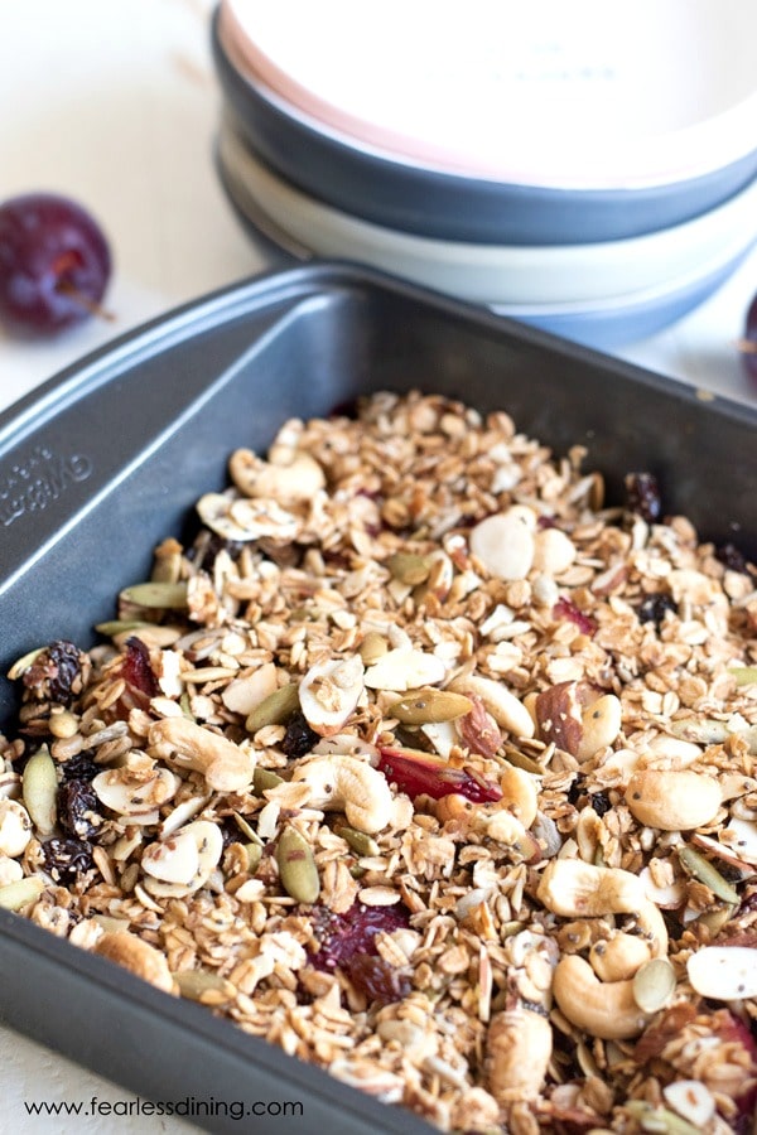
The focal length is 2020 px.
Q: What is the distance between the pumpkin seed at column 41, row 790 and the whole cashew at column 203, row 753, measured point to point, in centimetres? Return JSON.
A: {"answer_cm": 3}
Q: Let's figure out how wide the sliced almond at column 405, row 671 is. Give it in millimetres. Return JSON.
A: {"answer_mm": 9}
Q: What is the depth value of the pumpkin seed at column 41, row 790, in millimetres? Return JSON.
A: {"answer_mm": 384}
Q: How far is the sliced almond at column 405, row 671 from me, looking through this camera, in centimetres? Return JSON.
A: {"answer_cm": 40}
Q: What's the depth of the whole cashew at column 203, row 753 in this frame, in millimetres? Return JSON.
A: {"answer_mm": 384}
